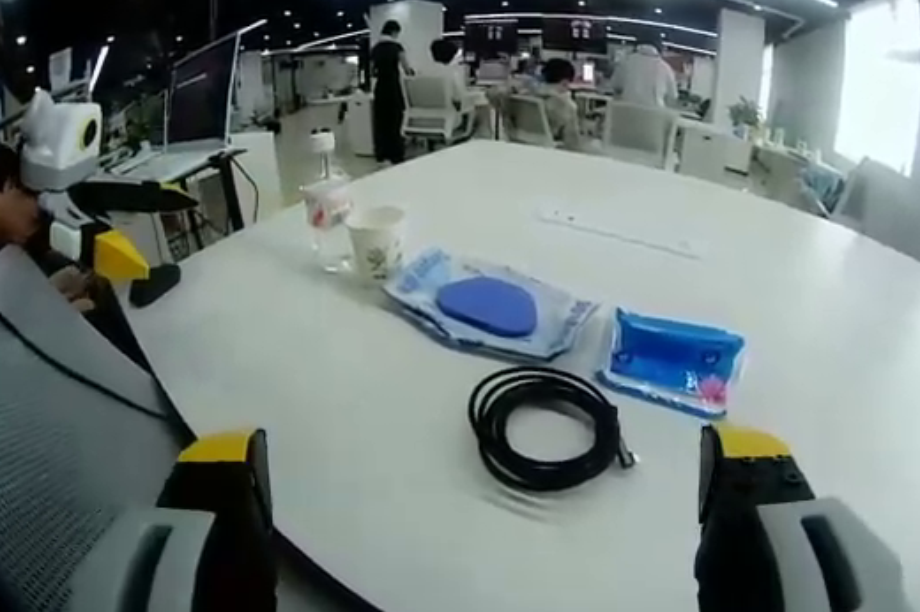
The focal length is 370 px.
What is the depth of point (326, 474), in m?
0.222
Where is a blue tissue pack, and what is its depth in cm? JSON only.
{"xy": [678, 365], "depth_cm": 30.7}
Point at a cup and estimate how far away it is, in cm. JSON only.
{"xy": [375, 229], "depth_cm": 39.8}
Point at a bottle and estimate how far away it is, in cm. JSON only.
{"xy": [328, 193], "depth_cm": 43.3}
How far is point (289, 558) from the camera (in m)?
0.161
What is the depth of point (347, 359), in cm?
32.9
